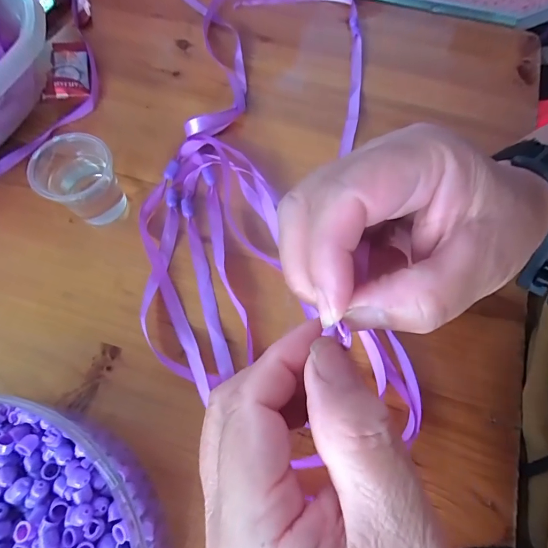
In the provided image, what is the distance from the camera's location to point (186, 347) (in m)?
0.234

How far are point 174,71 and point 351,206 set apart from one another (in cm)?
30.2

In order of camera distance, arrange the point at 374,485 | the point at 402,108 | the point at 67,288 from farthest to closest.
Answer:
the point at 402,108 → the point at 67,288 → the point at 374,485

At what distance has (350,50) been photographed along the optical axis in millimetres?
337

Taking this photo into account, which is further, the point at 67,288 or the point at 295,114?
the point at 295,114

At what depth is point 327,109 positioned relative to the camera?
0.316m

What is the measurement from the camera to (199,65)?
0.333 metres

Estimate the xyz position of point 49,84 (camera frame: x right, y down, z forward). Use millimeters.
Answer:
(-191, -161, 307)

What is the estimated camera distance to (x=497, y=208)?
12.2 centimetres

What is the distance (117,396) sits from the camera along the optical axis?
22.7cm

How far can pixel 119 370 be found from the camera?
232 mm

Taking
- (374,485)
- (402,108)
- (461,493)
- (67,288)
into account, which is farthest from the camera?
(402,108)

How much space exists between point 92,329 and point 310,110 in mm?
248

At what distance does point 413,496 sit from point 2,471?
0.203m

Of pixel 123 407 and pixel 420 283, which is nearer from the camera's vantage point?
pixel 420 283

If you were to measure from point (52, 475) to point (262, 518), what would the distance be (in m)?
0.151

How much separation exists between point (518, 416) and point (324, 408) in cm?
18.9

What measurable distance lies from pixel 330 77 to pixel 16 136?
0.905 ft

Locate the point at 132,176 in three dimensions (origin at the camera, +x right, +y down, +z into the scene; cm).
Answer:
(-11.4, -7.8, 28.9)

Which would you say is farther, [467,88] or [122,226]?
[467,88]

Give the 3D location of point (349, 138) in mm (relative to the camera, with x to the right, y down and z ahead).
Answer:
(63, -113, 298)

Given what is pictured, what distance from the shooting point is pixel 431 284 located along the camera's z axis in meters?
0.111

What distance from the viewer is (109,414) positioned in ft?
0.731
